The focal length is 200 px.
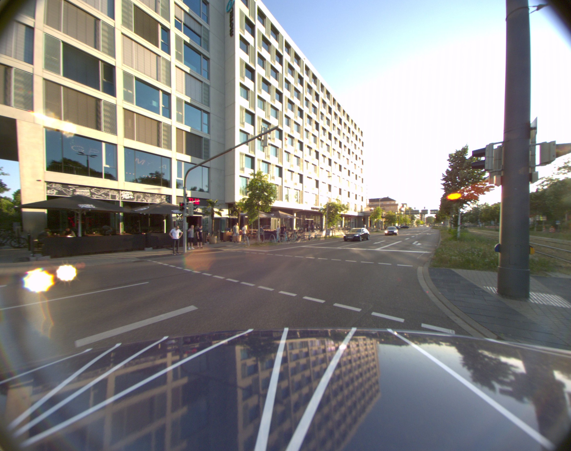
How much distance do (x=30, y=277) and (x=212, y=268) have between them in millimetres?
6484

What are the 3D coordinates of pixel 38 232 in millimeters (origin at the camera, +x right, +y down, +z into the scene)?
(-16479, 330, 13329)

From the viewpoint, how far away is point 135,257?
463 inches

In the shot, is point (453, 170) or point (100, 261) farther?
point (453, 170)

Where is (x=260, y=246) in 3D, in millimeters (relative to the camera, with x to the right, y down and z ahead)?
(-2286, 1591, 17368)

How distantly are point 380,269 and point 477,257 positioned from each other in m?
3.33

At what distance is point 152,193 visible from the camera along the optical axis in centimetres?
1856

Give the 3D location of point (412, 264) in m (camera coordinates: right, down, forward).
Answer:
(5.33, 1.54, 8.47)

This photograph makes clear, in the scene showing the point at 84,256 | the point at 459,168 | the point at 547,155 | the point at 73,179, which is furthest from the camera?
the point at 459,168

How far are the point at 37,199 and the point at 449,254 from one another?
2461cm

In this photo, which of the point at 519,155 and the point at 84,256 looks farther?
the point at 84,256

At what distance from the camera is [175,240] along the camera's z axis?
12217 mm

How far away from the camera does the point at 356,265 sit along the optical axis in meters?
8.40

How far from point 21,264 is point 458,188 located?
26962mm

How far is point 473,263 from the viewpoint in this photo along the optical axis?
23.0ft

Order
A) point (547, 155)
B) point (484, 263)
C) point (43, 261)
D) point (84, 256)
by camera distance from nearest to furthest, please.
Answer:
point (547, 155) < point (484, 263) < point (43, 261) < point (84, 256)

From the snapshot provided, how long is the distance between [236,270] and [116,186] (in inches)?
614

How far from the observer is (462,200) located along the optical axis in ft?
53.4

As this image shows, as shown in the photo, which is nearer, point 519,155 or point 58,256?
point 519,155

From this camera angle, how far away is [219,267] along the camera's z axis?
876cm

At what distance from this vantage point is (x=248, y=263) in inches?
377

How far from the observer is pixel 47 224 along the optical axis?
13766 millimetres

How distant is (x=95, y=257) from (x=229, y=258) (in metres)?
7.68
